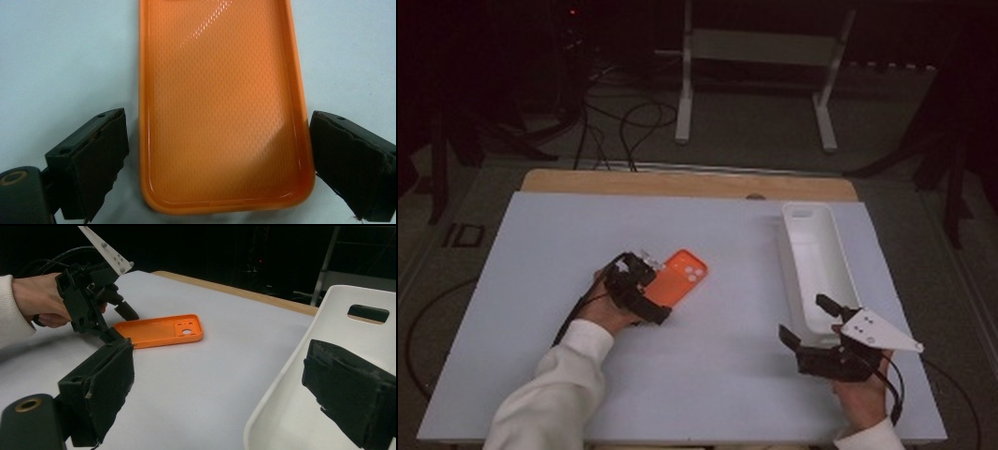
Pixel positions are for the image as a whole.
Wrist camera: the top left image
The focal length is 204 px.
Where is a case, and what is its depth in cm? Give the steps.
Pixel: (219, 107)
Endpoints: (139, 107), (305, 107)
Apparent size = 305 - 139 = 166 px
Physical size ≈ 7.8 cm
Depth = focal length · physical size / apparent size = 204 · 7.8 / 166 = 9.6 cm
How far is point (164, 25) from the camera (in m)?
0.108
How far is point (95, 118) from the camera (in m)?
0.078
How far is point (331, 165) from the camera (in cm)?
7.5
